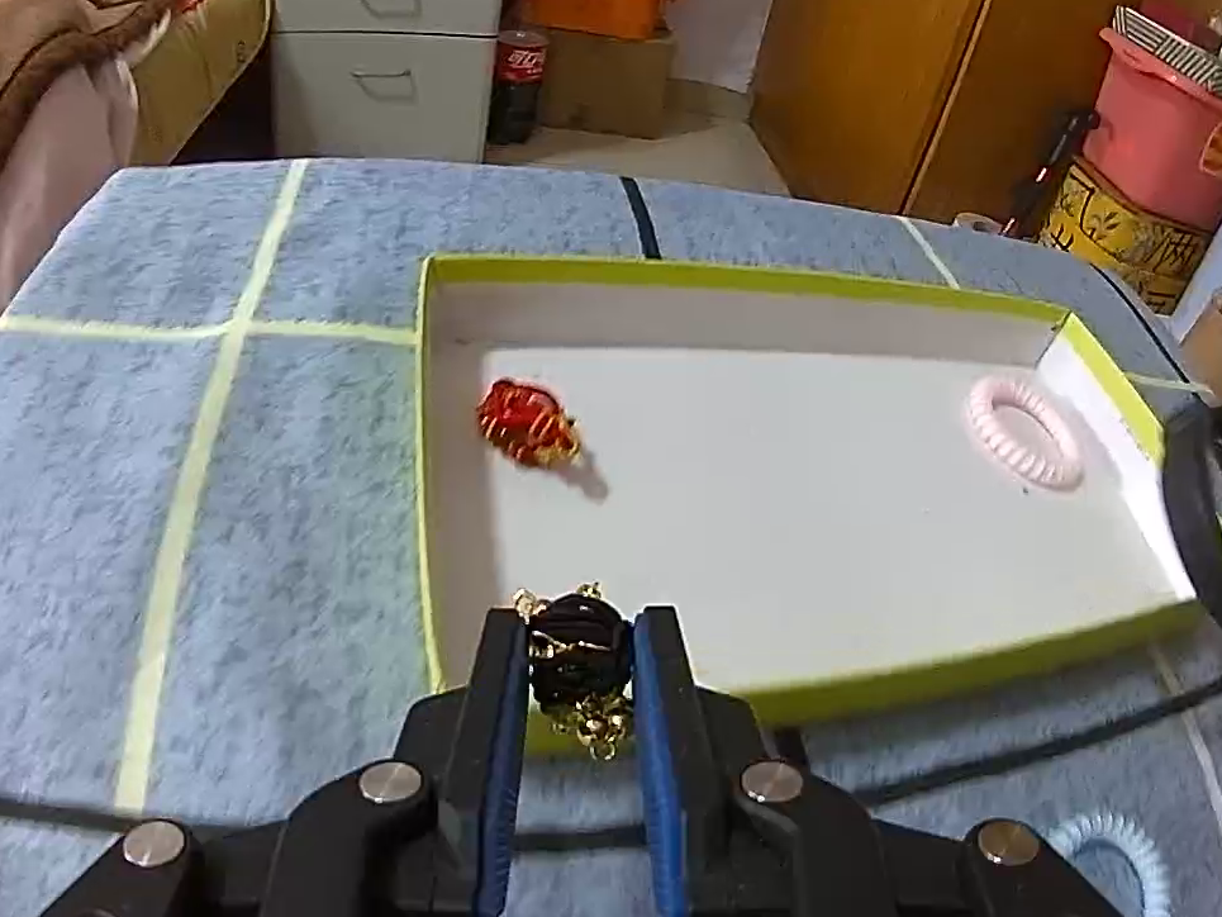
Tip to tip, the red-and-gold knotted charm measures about 33 millimetres.
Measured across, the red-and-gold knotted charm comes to 23 millimetres.
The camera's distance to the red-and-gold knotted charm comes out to 223 millimetres.
